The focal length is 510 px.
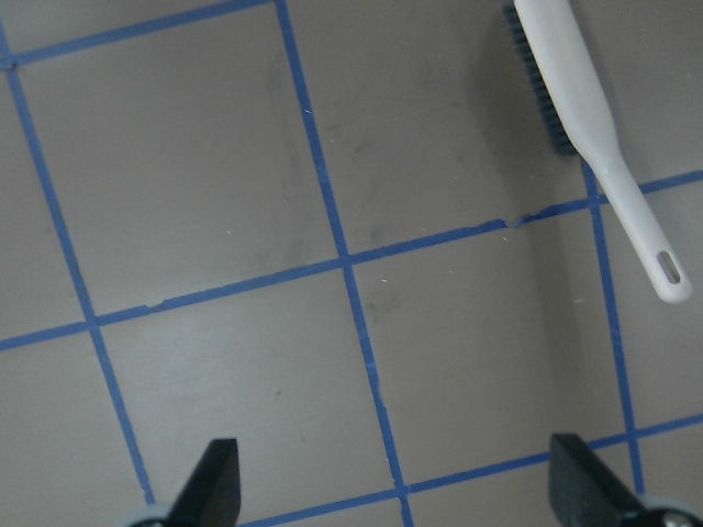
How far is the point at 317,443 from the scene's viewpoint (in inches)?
19.81

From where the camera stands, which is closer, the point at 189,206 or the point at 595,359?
the point at 189,206

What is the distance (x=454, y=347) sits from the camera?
1.616ft

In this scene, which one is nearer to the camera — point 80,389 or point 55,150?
point 55,150

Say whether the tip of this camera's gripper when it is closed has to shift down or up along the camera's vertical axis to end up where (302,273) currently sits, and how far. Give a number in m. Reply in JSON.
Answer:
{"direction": "up", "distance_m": 0.047}

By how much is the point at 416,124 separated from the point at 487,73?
77mm

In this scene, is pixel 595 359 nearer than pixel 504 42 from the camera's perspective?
No

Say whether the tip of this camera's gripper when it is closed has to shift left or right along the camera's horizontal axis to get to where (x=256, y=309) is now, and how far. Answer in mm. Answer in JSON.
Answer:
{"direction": "left", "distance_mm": 107}

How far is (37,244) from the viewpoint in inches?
18.19

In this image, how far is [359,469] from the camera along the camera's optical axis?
1.670ft

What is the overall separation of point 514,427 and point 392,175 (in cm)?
27.9

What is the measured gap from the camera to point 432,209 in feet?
1.54

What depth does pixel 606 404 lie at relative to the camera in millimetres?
506

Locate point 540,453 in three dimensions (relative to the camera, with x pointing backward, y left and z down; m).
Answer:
(-0.513, -0.185, 0.196)

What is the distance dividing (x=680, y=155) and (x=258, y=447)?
489 millimetres

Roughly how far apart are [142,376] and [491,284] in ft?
1.13

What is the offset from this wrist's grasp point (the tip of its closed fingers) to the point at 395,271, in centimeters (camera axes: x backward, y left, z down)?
(-31.9, -2.5, -4.9)

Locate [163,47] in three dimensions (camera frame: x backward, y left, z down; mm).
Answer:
(-439, 169, -184)

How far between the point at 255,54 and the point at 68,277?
0.27m

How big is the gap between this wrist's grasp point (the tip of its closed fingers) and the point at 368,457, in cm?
37.4

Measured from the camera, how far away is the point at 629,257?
19.05 inches

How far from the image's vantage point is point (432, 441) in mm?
507

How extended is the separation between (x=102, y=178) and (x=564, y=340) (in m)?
0.46

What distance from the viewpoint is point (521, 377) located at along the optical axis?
499mm

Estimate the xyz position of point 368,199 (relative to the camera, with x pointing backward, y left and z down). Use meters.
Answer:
(-0.467, -0.010, -0.056)
